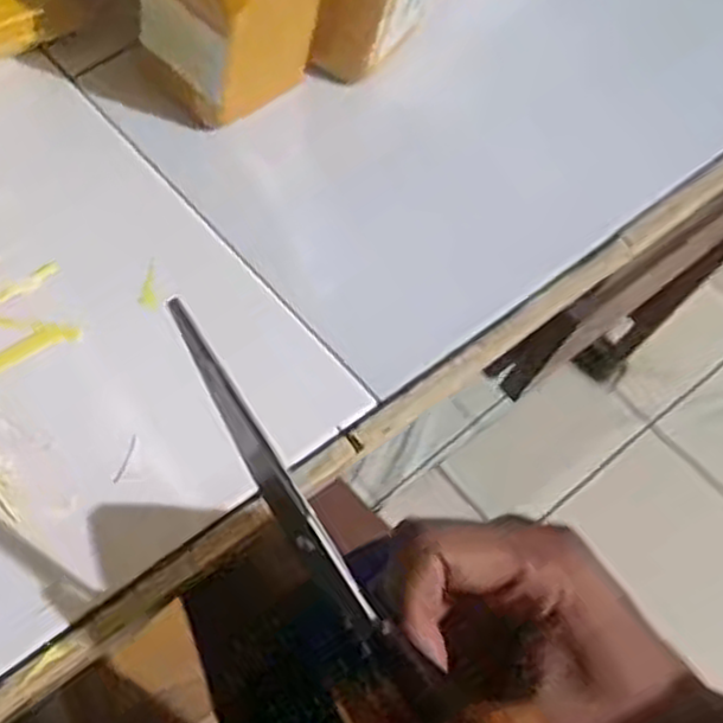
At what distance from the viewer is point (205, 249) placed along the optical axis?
38.7 centimetres

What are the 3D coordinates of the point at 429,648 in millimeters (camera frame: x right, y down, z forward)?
(17, 82, 257)

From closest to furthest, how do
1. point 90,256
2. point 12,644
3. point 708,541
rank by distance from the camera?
point 12,644
point 90,256
point 708,541

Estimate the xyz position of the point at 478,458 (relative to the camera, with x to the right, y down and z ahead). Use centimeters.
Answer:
(17.6, 15.5, 145.8)

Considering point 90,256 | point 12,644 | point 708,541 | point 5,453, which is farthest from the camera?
point 708,541

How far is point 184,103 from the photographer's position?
0.427m

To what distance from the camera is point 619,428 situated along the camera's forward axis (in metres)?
1.393

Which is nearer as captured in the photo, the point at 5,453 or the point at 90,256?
the point at 5,453

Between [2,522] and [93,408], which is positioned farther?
[93,408]

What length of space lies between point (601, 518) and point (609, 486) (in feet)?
0.161

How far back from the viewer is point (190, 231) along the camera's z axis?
38.7cm

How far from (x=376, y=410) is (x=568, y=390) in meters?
1.078

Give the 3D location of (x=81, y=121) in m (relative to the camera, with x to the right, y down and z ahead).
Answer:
(-0.141, -0.121, 0.412)

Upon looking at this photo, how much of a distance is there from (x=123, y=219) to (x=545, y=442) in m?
1.133

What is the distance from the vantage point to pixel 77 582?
11.62 inches

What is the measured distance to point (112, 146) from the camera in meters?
0.407

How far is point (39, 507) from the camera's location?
0.304 metres

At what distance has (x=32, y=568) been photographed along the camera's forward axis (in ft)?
0.962

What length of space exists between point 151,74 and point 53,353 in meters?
0.169

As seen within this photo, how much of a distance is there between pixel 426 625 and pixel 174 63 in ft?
0.961

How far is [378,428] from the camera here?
0.361 m

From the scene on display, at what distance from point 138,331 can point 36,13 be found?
0.593ft
